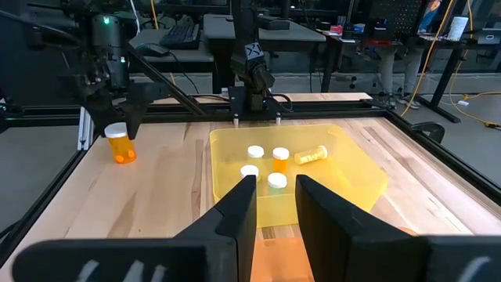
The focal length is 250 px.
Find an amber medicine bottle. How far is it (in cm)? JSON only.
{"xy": [120, 149], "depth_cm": 45.3}
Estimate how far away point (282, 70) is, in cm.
350.1
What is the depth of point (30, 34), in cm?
33.0
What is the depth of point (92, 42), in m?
0.369
